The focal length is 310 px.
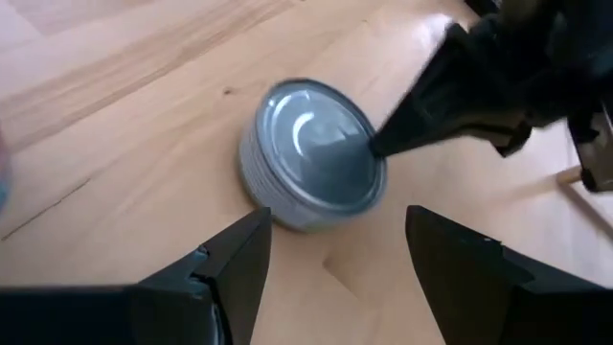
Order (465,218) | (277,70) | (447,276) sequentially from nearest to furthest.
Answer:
(447,276) → (277,70) → (465,218)

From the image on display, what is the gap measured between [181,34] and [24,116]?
0.329 feet

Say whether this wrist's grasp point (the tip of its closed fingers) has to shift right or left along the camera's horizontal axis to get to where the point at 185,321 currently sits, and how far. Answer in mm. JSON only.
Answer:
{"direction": "left", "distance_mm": 30}

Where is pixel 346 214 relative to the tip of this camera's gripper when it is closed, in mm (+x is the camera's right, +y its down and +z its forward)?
(12, 4, 58)

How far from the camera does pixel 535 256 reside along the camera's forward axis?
29.6cm

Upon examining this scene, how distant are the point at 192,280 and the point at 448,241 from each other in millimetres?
61

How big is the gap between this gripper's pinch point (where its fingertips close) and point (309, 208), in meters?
0.050

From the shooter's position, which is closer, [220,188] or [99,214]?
[99,214]

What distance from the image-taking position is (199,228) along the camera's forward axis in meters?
0.155

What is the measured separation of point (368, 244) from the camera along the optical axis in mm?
203

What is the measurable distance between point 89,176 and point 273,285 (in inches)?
4.00

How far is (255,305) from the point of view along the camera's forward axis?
3.48 inches

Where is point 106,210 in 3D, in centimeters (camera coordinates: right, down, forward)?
(-8.8, 1.7, 13.9)

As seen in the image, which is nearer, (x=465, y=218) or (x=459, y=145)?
(x=465, y=218)

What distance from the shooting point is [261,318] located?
0.499 feet

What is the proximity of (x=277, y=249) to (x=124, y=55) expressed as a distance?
0.139 metres

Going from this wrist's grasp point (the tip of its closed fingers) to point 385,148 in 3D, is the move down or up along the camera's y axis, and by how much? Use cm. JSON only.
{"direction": "up", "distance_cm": 3.4}

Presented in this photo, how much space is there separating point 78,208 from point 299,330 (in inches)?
4.65

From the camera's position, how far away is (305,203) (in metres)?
0.158

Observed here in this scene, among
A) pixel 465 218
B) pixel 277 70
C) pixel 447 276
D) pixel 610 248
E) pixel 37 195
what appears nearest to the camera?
pixel 447 276

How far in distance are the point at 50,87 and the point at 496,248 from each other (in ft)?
0.630

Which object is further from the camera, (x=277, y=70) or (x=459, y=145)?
(x=459, y=145)

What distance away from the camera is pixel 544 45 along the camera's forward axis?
134mm

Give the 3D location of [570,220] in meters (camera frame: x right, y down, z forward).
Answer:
(0.316, 0.057, 0.365)

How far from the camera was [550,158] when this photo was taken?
0.413m

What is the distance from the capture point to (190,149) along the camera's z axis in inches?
6.71

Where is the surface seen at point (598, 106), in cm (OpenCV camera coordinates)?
(14.8, -3.3, 15.5)
